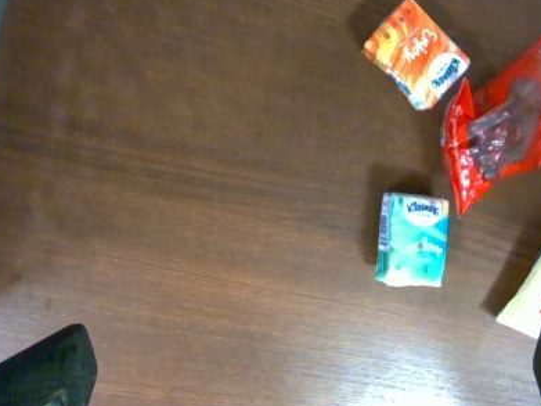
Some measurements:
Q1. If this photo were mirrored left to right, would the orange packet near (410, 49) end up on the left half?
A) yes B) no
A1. A

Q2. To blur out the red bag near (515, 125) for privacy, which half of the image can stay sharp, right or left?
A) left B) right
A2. A

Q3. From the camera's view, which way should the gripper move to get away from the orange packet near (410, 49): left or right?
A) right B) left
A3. B

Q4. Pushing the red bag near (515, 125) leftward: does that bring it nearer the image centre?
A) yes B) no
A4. A

